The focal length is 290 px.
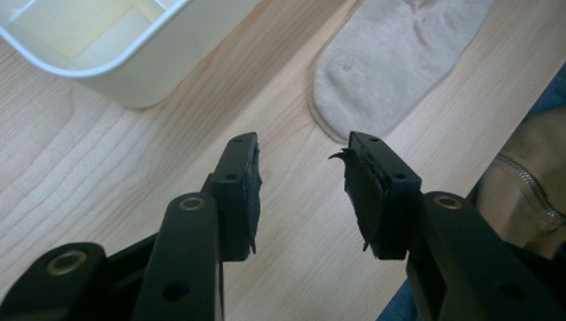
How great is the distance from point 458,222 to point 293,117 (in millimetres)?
151

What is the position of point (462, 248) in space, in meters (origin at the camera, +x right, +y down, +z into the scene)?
(0.037, 0.018, 0.058)

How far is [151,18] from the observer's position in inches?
7.66

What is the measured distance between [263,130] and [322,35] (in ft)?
0.279

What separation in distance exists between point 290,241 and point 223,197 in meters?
0.129

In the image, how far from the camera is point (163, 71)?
15.8 cm

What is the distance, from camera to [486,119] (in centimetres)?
22.8

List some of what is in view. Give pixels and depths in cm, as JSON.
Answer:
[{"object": "tan sleeve", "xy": [527, 174], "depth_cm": 24.0}]

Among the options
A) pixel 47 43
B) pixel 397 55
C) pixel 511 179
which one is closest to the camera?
pixel 47 43

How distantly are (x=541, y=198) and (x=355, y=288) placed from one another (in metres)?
0.178

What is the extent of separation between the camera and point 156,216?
0.615ft

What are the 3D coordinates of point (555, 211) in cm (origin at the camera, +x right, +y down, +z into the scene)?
(22.6, 4.3, 23.6)

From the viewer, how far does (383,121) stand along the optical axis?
0.213 metres

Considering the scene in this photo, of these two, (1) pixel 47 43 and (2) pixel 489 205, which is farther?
(2) pixel 489 205

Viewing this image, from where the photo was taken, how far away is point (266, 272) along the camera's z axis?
0.636 feet

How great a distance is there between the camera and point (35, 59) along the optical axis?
0.368ft

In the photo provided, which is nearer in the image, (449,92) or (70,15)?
(70,15)

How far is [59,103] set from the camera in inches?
7.25
